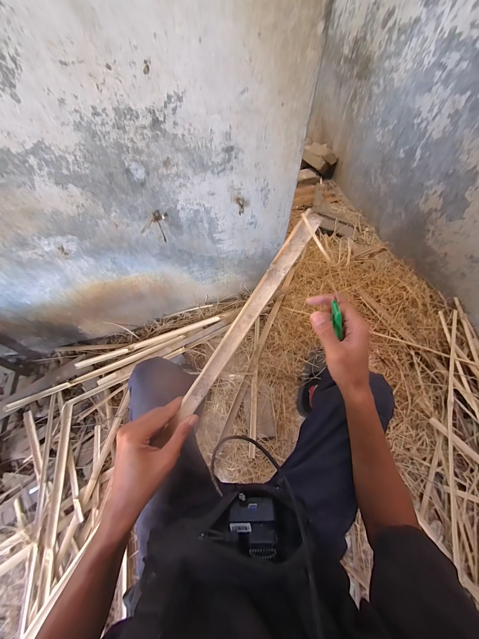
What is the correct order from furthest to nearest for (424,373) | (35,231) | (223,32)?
(424,373) → (35,231) → (223,32)

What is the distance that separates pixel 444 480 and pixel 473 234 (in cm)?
87.8

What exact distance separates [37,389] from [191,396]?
95.2 centimetres

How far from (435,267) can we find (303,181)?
3.061 ft

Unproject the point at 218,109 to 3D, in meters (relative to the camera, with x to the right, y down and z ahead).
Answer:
(-0.043, -0.441, 0.505)

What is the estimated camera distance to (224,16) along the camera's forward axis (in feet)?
1.312

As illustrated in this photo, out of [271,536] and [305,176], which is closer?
[271,536]

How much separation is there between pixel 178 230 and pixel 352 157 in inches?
48.14

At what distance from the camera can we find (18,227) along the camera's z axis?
59.1 cm

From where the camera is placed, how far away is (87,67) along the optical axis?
403mm

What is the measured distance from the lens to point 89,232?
65.3cm

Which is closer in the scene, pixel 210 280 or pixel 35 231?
pixel 35 231

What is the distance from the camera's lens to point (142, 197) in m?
0.618

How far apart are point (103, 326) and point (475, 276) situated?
1.508 m

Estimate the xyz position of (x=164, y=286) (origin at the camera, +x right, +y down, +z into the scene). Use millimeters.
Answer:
(-290, -129, 931)

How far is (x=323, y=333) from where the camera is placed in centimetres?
31.5

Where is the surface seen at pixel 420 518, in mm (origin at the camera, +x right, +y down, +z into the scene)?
(559, 612, 742)

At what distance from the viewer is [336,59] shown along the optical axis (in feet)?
4.275

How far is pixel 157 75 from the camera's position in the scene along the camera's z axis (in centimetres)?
43.6

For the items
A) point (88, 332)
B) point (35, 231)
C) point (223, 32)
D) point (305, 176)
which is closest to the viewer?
point (223, 32)

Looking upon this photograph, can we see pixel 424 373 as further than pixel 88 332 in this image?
No

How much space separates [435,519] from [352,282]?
2.958 ft

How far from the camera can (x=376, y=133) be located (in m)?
1.180
